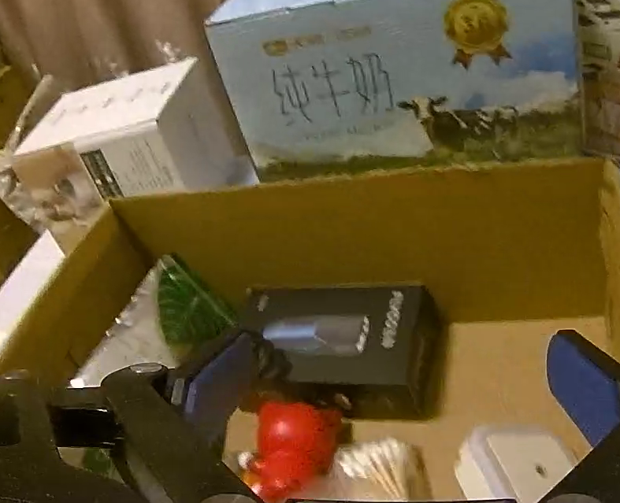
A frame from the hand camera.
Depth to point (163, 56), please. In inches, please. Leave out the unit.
61.3

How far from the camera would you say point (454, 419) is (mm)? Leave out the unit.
344

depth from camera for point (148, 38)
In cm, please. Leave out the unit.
154.0

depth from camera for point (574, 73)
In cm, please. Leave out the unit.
39.0

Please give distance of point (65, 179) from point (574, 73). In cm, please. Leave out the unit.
46.5

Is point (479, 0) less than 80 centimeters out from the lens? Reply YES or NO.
YES

